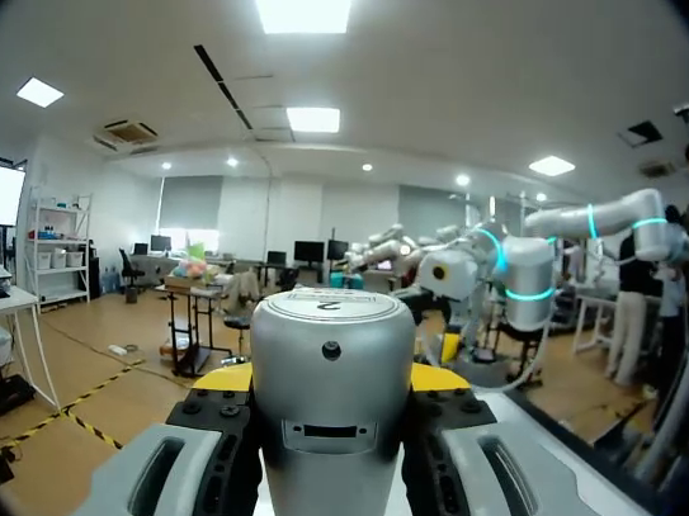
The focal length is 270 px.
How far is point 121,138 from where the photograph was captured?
271.6 centimetres

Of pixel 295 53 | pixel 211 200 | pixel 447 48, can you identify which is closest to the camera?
pixel 447 48

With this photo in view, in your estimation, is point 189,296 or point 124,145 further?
point 124,145

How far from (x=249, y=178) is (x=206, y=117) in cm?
209.8

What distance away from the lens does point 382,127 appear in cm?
306.9

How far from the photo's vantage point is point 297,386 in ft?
0.222

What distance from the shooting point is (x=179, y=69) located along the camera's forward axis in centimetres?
160.7

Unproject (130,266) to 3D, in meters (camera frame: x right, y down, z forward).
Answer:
(-4.016, 0.200, 3.875)

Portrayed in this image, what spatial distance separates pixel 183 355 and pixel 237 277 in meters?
1.588

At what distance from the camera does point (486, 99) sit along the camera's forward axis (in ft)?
6.725

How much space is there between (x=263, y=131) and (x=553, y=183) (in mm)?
5083

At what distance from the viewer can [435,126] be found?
2.843m

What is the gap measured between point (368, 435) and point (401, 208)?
5089 millimetres

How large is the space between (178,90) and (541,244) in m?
3.077

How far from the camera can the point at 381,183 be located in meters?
5.020

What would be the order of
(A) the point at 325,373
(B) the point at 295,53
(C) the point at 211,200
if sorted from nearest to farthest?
(A) the point at 325,373
(B) the point at 295,53
(C) the point at 211,200

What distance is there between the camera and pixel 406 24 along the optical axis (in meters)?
1.283

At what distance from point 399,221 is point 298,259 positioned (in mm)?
1981

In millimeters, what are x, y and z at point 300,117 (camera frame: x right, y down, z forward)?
(-509, -1640, 2797)

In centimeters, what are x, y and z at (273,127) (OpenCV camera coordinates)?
(-92.6, -171.6, 314.9)

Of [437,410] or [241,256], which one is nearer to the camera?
[437,410]

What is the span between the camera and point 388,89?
2.192 m

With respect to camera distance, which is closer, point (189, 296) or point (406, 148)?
point (189, 296)
